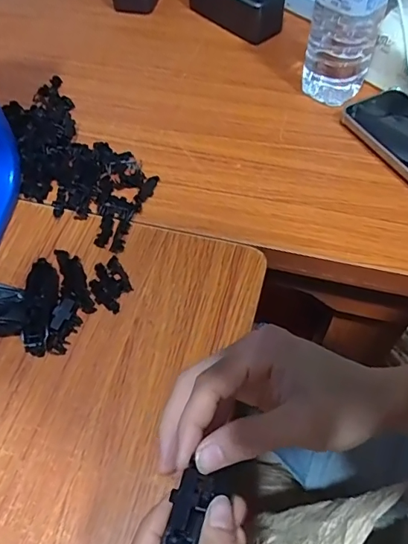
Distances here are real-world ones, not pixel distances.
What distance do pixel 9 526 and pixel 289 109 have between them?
45.9cm

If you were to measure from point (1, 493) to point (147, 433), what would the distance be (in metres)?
0.100

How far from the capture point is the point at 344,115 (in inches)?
19.15

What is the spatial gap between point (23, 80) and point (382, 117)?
0.427 metres

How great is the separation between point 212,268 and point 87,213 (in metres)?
0.127

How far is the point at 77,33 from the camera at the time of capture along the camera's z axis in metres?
0.598

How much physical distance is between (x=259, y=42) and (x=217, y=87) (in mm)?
107

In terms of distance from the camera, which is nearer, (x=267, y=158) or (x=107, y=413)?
(x=107, y=413)

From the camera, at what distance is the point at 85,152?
0.462m

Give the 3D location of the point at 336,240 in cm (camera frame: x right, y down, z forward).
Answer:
(11.8, -2.8, 41.1)

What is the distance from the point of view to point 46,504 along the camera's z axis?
0.979ft

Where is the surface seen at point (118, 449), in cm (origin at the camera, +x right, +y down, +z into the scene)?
(-5.8, 12.0, 31.5)

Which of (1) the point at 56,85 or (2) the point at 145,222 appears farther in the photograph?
(1) the point at 56,85

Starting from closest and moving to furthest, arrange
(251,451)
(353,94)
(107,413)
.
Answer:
(251,451) → (107,413) → (353,94)

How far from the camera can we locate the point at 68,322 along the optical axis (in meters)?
0.361

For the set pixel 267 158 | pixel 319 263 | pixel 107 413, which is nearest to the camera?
pixel 107 413

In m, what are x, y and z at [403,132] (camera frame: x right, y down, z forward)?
(0.234, -0.163, 0.543)

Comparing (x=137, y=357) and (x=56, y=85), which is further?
(x=56, y=85)

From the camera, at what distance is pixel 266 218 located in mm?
426

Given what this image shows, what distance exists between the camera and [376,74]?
0.521 m

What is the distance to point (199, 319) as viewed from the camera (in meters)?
0.368

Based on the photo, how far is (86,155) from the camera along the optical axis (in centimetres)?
45.6

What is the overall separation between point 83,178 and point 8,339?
0.167 m
